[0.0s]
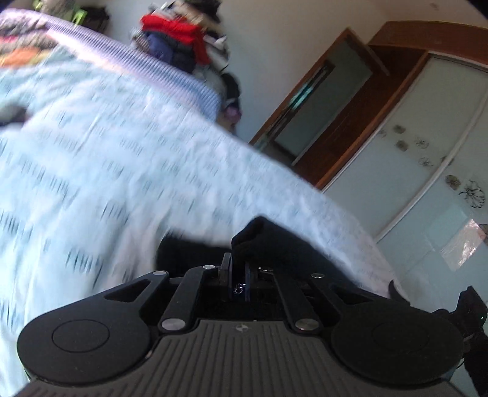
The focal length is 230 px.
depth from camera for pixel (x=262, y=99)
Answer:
2.32 meters
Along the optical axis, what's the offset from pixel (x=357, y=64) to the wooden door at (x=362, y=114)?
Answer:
-0.34 meters
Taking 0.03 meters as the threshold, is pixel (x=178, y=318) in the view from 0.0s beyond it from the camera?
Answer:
yes
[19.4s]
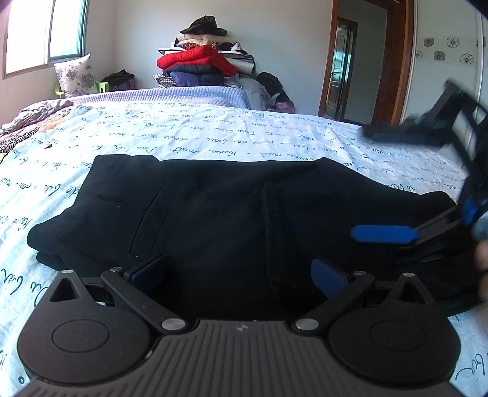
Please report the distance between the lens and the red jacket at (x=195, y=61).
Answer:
1.54 meters
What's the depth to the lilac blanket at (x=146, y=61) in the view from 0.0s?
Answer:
0.81 meters
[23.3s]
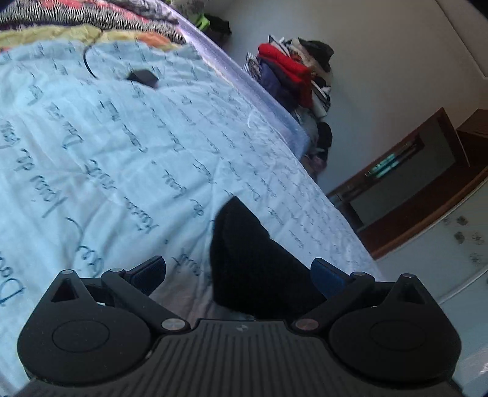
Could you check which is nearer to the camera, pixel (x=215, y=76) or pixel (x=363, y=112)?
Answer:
pixel (x=215, y=76)
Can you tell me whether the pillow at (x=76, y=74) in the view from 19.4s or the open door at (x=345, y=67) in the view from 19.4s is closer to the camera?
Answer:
the pillow
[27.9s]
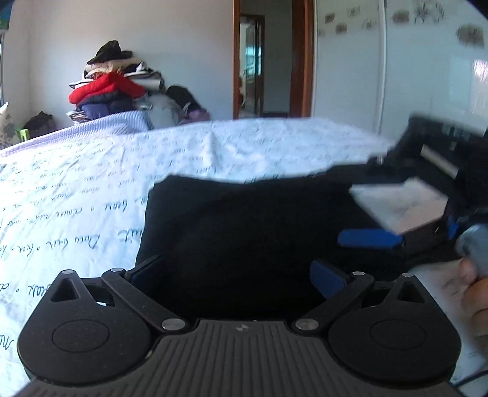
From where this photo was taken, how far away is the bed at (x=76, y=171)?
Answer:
0.38 meters
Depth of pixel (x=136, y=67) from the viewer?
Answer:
1.64 meters
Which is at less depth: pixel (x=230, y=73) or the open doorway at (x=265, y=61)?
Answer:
pixel (x=230, y=73)
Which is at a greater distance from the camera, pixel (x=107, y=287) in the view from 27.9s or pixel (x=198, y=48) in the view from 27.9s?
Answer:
pixel (x=198, y=48) in the view from 27.9s
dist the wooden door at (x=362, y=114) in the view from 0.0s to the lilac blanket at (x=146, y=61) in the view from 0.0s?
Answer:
2.14 meters
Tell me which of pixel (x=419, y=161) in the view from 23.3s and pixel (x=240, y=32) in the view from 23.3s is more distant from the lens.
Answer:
pixel (x=419, y=161) in the view from 23.3s
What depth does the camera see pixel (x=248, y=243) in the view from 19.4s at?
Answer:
0.16 meters
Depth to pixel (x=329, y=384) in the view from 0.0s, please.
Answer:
0.04 meters
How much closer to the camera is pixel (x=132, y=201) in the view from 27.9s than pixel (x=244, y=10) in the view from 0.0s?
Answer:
1.41 meters
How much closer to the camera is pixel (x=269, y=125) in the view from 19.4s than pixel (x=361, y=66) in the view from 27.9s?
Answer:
0.42 meters
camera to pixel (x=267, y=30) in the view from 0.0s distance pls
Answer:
1.84 meters
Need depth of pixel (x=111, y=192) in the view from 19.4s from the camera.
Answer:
0.18 meters
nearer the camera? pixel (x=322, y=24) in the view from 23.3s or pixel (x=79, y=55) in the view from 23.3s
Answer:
pixel (x=79, y=55) in the view from 23.3s
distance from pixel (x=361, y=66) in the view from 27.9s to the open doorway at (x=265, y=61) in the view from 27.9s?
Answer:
3.09 meters
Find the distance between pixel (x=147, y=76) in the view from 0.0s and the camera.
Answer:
0.78 meters
